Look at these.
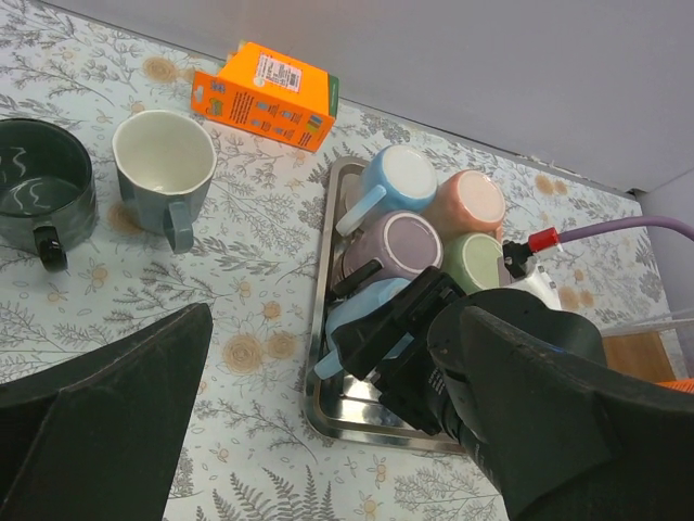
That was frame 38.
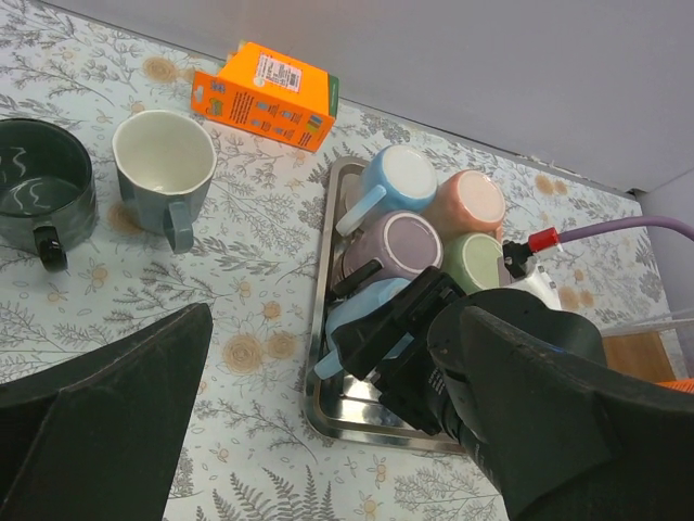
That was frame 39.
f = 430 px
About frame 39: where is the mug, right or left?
Left

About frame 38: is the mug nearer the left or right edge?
Left

